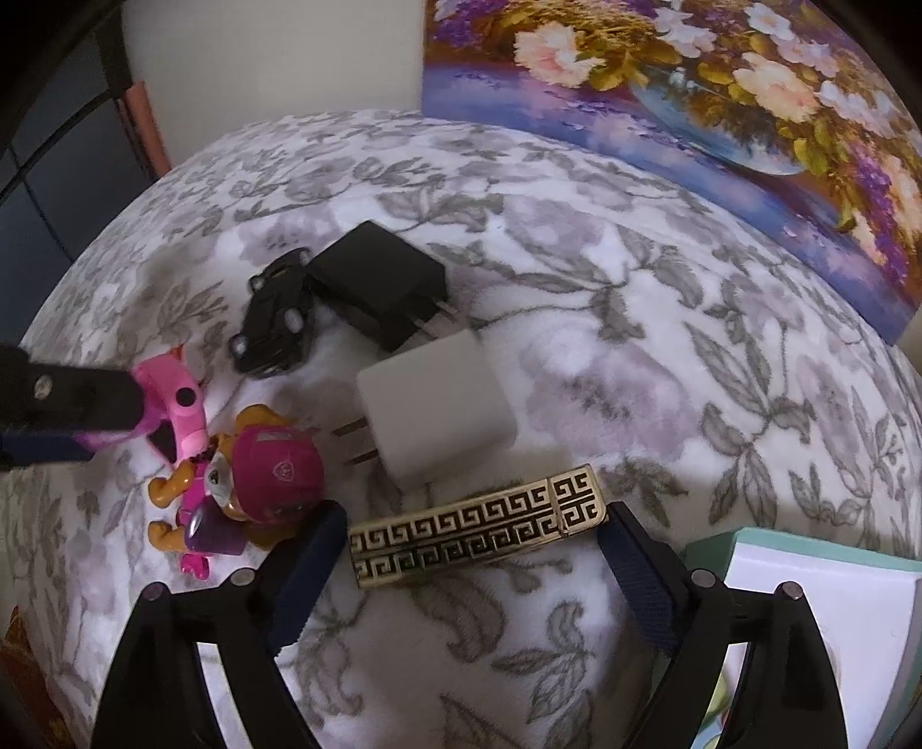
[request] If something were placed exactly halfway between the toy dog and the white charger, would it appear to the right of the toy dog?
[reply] Yes
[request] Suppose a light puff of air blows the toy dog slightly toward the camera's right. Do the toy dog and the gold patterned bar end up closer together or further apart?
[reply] Closer together
